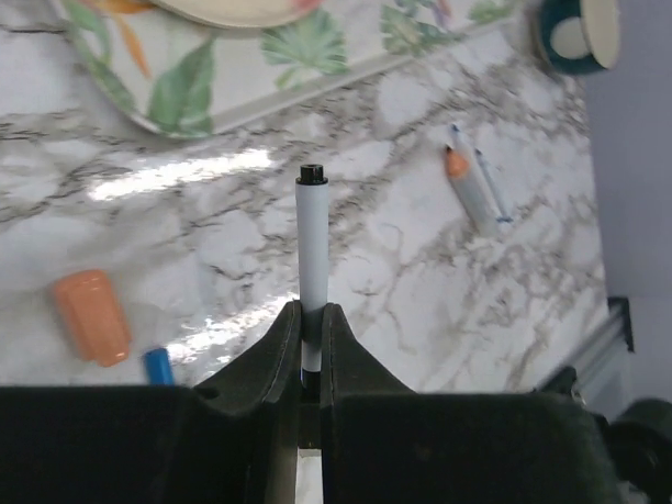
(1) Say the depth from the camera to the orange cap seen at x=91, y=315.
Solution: 19.5 centimeters
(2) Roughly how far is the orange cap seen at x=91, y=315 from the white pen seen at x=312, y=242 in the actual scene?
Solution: 13.0 centimeters
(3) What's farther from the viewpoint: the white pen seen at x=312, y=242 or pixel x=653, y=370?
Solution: pixel x=653, y=370
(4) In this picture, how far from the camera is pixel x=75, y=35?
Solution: 19.6 centimeters
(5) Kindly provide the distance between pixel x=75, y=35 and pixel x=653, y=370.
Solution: 83.2 centimeters
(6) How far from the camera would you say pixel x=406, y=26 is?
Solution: 35.1 centimeters
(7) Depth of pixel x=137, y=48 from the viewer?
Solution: 22.1 centimeters
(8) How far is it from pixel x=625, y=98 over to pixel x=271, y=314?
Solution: 60.6 centimeters
